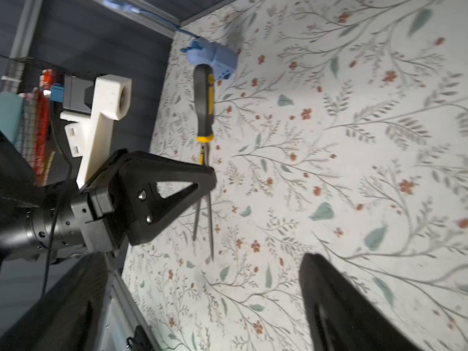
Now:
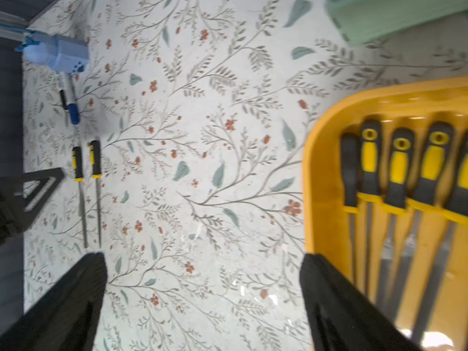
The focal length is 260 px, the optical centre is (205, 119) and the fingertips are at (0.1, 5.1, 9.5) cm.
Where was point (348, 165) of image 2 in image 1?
out of view
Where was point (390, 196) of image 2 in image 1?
out of view
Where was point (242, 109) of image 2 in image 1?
[431, 175]
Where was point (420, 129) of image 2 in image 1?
out of view
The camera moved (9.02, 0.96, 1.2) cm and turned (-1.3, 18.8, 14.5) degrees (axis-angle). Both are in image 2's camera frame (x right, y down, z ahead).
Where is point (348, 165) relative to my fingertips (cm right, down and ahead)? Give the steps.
Same point in image 1: out of view, so can't triangulate
Estimated depth ≈ 21.7 cm
Right of the camera ≈ 12.0 cm
Down from the camera ≈ 3.6 cm
From the fingertips = (right, down, depth) - fingertips = (12.0, 3.6, 21.7) - (0.1, 5.1, 9.5) = (11.9, -1.5, 12.2) cm
Between the fingers? no
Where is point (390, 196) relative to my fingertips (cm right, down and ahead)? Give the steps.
Same point in image 1: out of view, so can't triangulate
Estimated depth ≈ 20.3 cm
Right of the camera ≈ 14.5 cm
Down from the camera ≈ 5.7 cm
From the fingertips = (right, down, depth) - fingertips = (14.5, 5.7, 20.3) - (0.1, 5.1, 9.5) = (14.4, 0.6, 10.8) cm
Between the fingers? no
